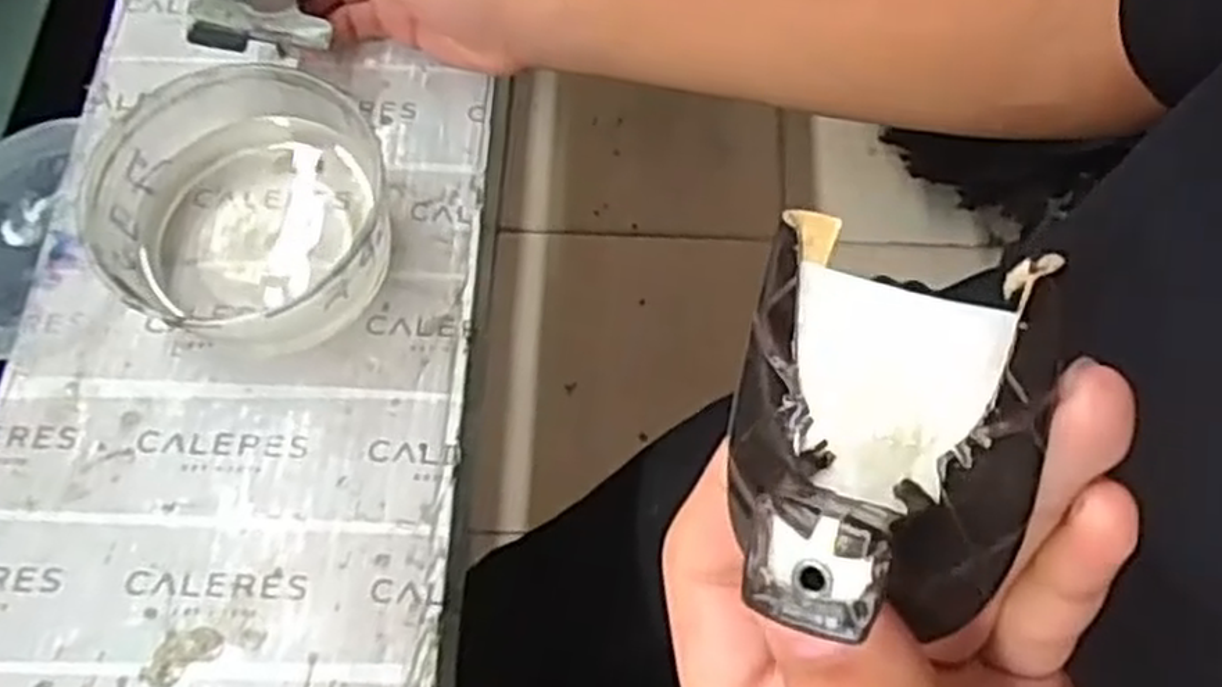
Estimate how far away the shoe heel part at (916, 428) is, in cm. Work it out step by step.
Endpoints: (835, 220), (838, 644)
Physical span ≈ 6.0 cm
Span in pixels = √((838 − 835)² + (644 − 220)²) = 424 px
Focal length ≈ 1020 px
Distance from the camera = focal length × physical span ÷ span in pixels = 1020 × 6.0 ÷ 424 = 14.4 cm
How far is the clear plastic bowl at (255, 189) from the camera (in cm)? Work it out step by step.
Endpoints: (78, 206), (390, 206)
Physical span ≈ 13.5 cm
Span in pixels = 390 − 78 = 312 px
Distance from the camera = focal length × physical span ÷ span in pixels = 1020 × 13.5 ÷ 312 = 44.1 cm
